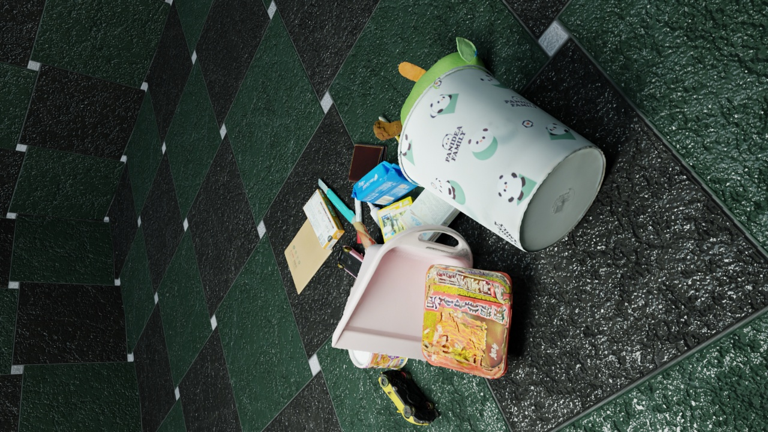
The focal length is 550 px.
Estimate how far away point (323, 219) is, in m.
1.427
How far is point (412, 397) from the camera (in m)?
1.107
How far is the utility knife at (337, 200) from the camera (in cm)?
141.3
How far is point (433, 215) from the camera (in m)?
1.073
